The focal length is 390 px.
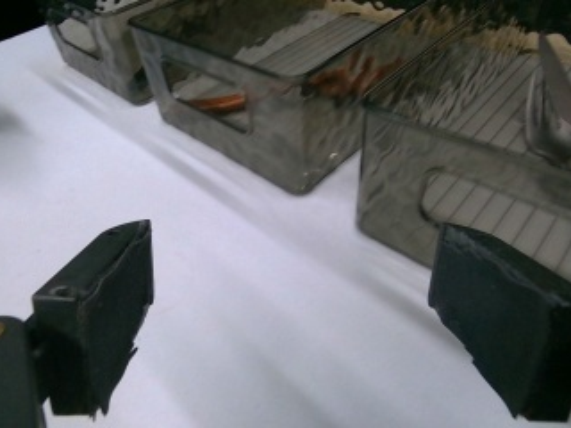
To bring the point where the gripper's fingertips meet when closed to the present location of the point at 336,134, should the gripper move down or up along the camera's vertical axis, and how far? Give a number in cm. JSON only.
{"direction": "up", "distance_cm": 5.2}

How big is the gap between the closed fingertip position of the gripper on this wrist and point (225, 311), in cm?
8.6

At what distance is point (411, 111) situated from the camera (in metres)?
0.21

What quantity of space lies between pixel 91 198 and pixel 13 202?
58 millimetres

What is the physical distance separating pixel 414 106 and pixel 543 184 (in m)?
0.09

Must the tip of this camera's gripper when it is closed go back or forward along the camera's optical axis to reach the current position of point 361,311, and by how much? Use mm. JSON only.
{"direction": "forward", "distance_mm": 67}

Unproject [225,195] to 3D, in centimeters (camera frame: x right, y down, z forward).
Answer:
(-3.7, -1.2, 23.8)

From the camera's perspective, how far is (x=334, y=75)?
0.641 ft

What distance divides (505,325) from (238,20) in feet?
1.04

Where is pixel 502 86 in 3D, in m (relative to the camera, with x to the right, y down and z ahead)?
(0.159, -0.094, 0.299)

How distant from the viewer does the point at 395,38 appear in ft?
0.73

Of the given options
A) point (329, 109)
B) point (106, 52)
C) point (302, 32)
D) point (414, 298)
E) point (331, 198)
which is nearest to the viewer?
point (414, 298)

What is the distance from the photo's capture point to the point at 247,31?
1.094 ft

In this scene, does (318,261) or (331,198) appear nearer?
(318,261)

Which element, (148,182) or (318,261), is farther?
(148,182)

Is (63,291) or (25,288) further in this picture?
(25,288)

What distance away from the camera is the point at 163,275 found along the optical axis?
20.0 centimetres

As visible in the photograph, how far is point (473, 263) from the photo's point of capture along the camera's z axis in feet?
0.28

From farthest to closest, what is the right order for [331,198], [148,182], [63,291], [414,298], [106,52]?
[106,52]
[148,182]
[331,198]
[414,298]
[63,291]

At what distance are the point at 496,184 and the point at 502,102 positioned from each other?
0.579ft

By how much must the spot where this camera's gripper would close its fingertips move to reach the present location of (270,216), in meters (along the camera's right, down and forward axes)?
(-0.008, -0.005, 0.111)

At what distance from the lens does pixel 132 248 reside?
3.07 inches

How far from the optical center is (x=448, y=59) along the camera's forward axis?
0.22 m

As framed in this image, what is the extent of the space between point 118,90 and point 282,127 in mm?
204

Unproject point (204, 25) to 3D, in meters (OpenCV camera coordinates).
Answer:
(-0.064, -0.148, 0.299)

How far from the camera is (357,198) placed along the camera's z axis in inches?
7.86

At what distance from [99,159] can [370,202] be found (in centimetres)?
19.9
